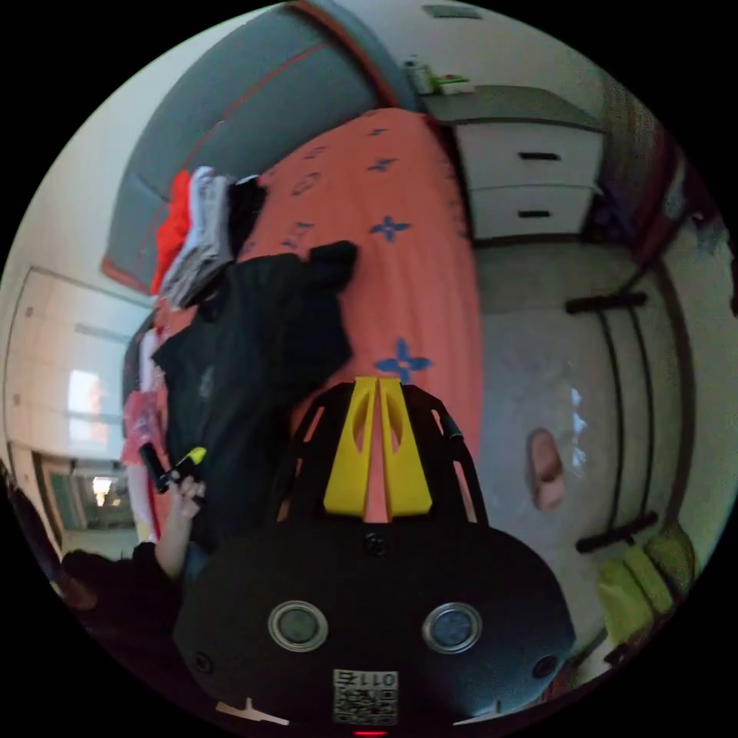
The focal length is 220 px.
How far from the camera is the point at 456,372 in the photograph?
0.846 feet

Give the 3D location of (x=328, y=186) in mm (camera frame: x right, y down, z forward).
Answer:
(-96, -431, 373)

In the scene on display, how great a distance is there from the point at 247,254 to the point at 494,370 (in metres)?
0.983

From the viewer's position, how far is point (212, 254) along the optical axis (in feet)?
1.435

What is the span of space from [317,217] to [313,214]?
26 mm

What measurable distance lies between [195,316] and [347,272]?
0.625 meters

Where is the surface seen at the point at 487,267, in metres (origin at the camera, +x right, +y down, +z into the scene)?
(0.560, -0.523, 0.878)

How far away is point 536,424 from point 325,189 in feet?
3.461

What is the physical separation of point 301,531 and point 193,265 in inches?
28.76

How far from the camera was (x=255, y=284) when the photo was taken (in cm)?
38.4

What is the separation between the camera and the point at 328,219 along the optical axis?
1.143ft

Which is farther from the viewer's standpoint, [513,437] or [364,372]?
[513,437]

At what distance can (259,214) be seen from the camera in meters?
0.517

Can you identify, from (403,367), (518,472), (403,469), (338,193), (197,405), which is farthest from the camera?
(518,472)

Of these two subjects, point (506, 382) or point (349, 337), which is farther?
point (506, 382)

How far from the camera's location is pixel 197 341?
53.9cm

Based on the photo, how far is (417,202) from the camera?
0.908 feet

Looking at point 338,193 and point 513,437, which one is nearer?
point 338,193

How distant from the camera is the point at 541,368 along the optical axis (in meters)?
0.734

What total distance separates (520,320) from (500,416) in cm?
42.4

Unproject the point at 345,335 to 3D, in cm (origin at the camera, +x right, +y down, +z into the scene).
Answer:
(-3.3, -5.4, 28.1)

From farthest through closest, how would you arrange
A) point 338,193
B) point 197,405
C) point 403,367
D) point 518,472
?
point 518,472 → point 197,405 → point 338,193 → point 403,367

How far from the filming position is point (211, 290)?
559 millimetres
